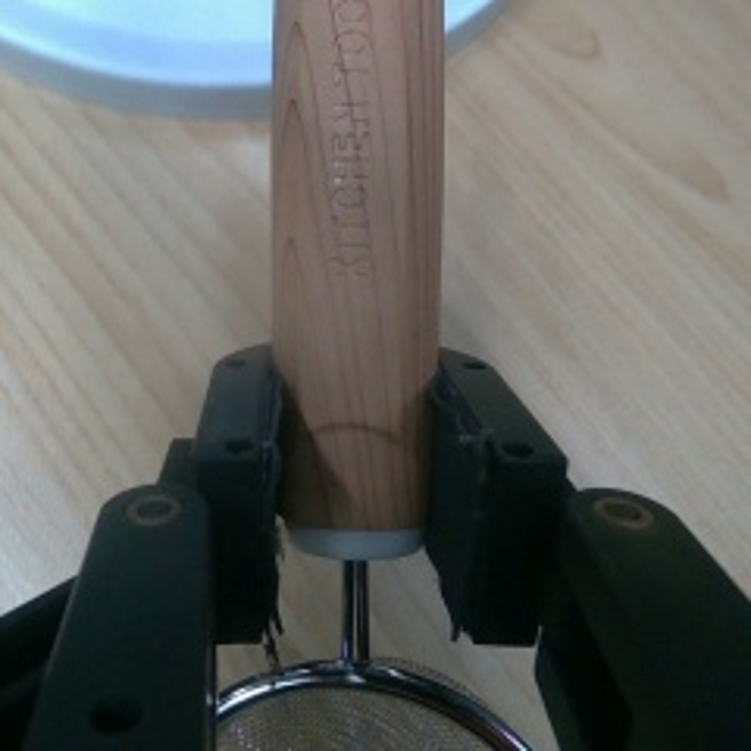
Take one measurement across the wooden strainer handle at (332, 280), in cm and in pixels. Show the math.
Physical size ≈ 2.3 cm
Endpoints: (273, 280), (439, 280)
Size in pixels = 439 − 273 = 166 px
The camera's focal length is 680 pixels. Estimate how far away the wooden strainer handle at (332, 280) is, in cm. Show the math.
Depth = focal length × physical size ÷ size in pixels = 680 × 2.3 ÷ 166 = 9.4 cm
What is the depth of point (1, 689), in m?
0.06
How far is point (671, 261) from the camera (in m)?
0.17
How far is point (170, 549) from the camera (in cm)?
6.5
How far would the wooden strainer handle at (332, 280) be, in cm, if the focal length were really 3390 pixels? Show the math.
Depth = focal length × physical size ÷ size in pixels = 3390 × 2.3 ÷ 166 = 47.0 cm
